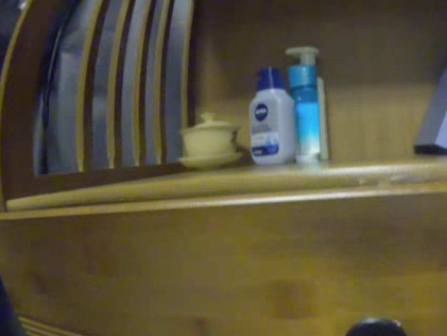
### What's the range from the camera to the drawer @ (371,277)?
Approximately 12.0 centimetres.

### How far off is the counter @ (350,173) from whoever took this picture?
Approximately 13.2 centimetres.

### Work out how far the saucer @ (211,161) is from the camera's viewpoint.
Approximately 44.2 centimetres.

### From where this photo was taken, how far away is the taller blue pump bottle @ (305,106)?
Approximately 42.6 centimetres.

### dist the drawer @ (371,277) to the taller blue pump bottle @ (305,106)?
Approximately 33.8 centimetres.

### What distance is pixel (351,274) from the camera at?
Approximately 12.3 centimetres.

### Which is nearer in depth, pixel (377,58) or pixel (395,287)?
Pixel (395,287).

